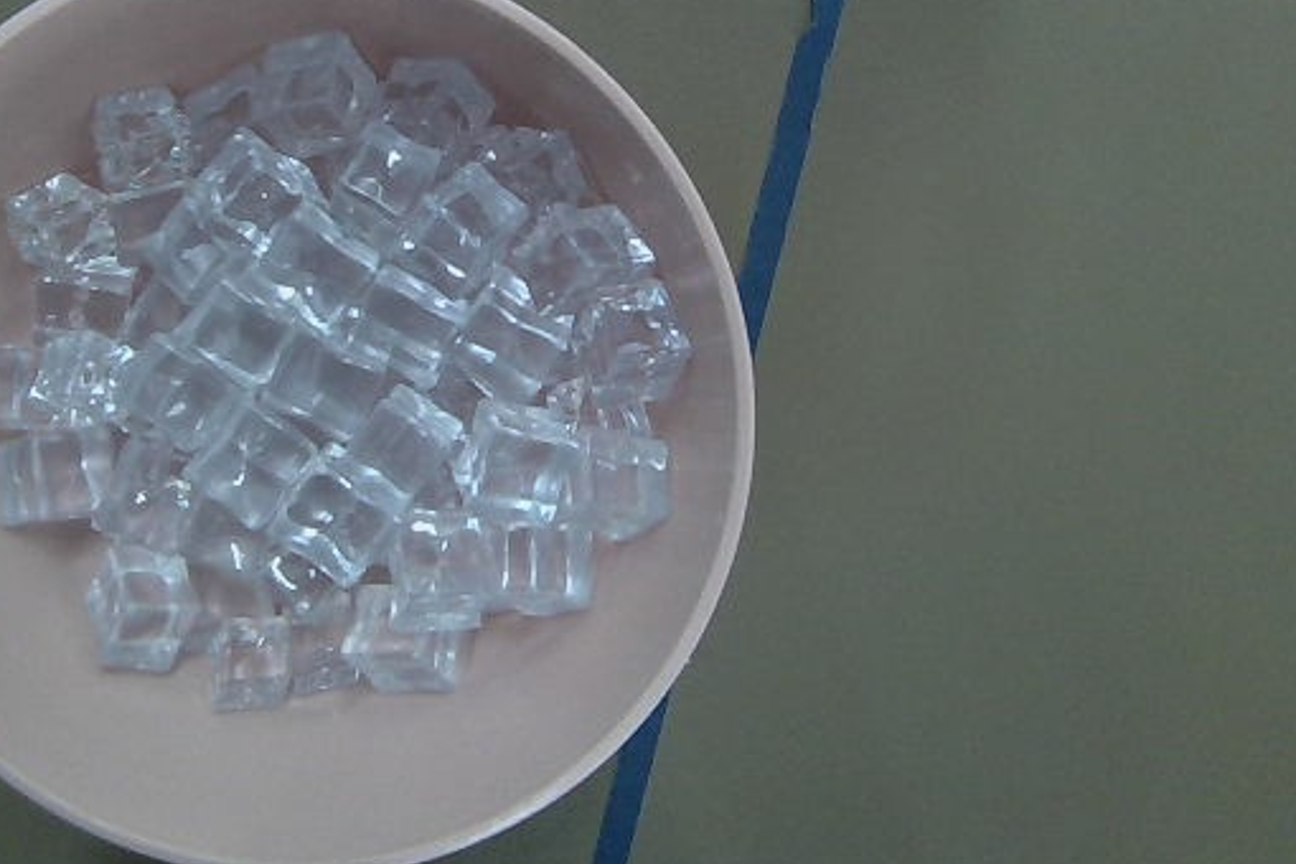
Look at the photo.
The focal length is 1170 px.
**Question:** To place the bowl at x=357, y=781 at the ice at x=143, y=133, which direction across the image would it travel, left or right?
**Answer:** left

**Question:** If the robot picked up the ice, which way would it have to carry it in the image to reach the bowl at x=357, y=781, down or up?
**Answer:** down

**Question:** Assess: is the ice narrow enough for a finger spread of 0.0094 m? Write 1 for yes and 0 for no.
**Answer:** 0

